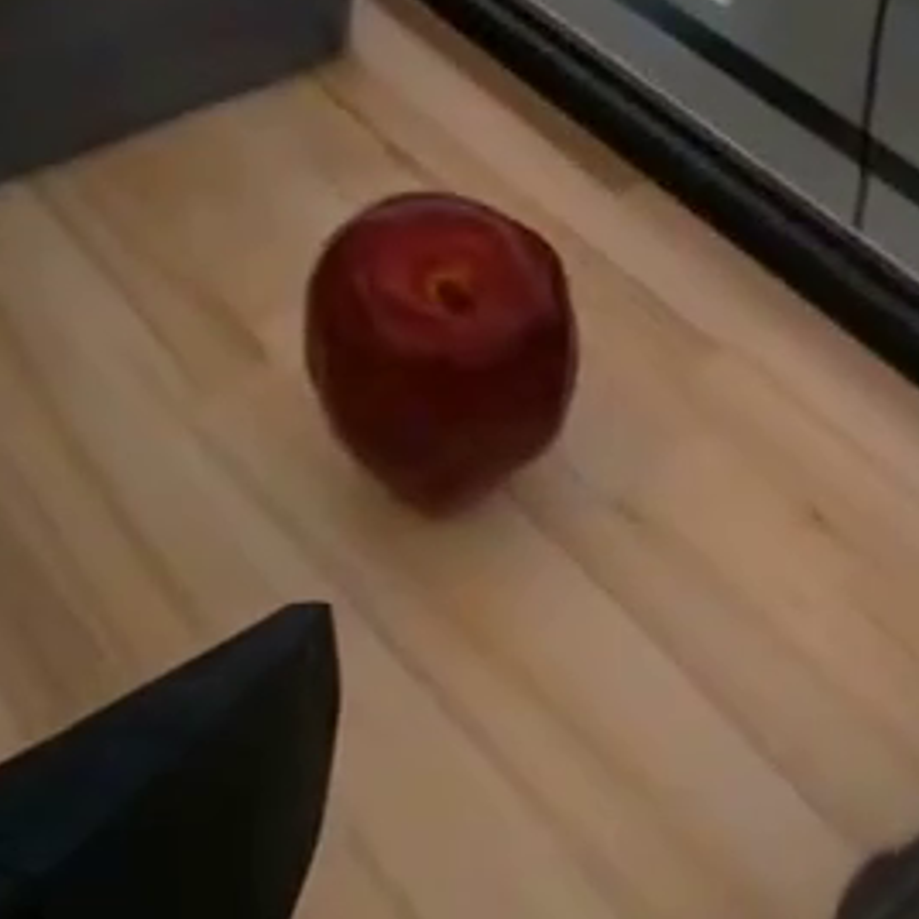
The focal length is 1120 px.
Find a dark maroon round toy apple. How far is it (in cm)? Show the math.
Pixel: (440, 310)
Edges: (378, 208), (510, 471)
Apparent size = √((510 - 378)² + (471 - 208)²) = 294 px
Real size ≈ 7.5 cm
Distance from the camera = focal length × real size / apparent size = 1120 × 7.5 / 294 = 28.6 cm
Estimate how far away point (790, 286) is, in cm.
38.9
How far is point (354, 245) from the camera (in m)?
0.279
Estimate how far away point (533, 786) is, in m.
0.284
